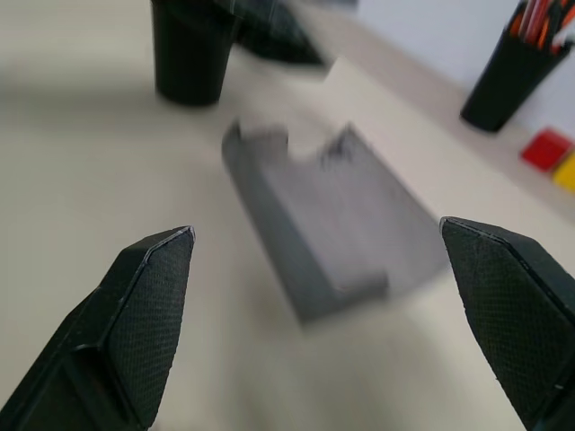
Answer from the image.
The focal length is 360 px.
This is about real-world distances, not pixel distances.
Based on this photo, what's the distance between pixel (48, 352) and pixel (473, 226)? 93 millimetres.
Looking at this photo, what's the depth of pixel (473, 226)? 88 millimetres.
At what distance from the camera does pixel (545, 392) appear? 62 millimetres.
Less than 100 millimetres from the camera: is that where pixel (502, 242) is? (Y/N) Y.
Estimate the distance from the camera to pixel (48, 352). 56 millimetres.
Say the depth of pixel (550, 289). 62 millimetres.
